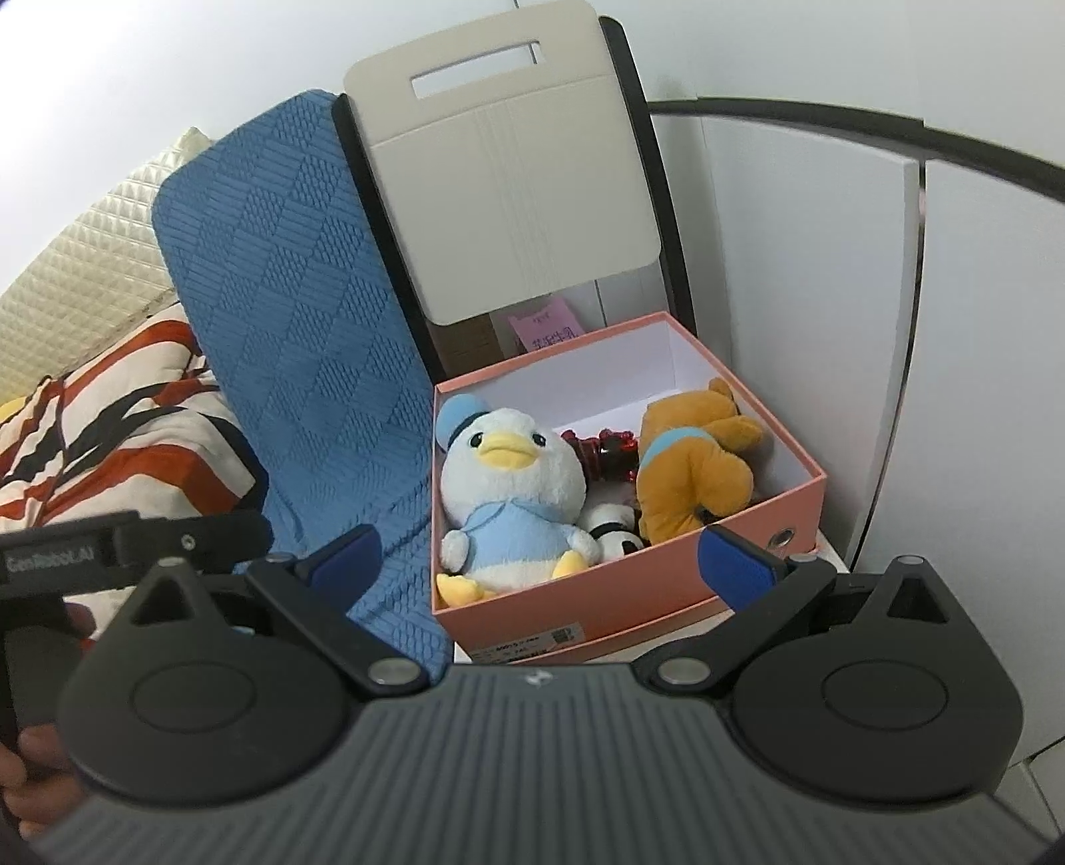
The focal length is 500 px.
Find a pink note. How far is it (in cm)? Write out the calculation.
Location: (552, 325)
Edges: (518, 337), (572, 313)
Apparent span = sqrt((572 - 518)^2 + (337 - 313)^2) = 59 px
True span: about 15.5 cm
Distance from the camera = focal length * true span / apparent span = 500 * 15.5 / 59 = 131.4 cm
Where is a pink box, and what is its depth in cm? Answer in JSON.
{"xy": [590, 382], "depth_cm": 65.0}
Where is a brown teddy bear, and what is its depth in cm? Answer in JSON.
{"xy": [693, 434], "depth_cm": 33.5}
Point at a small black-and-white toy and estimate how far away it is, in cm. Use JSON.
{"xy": [612, 523], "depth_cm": 38.2}
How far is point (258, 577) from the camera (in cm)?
7.8
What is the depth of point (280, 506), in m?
0.76
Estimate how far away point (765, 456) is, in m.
0.38
